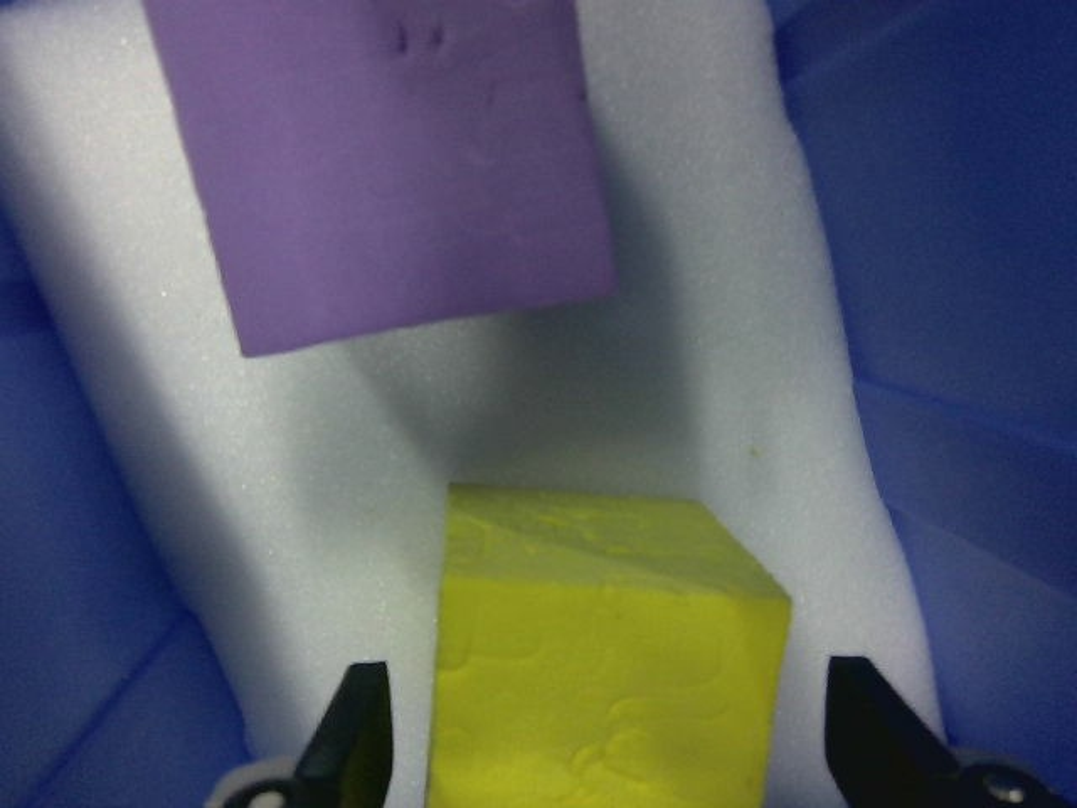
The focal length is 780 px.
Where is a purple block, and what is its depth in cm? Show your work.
Pixel: (394, 160)
Edge pixels: (195, 178), (587, 119)
Size in pixels = sqrt((587 - 195)**2 + (178 - 119)**2) = 396 px
Physical size ~ 5.6 cm
Depth = focal length * physical size / size in pixels = 780 * 5.6 / 396 = 11.0 cm
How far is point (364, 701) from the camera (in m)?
0.128
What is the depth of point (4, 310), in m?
0.154
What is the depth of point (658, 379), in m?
0.182
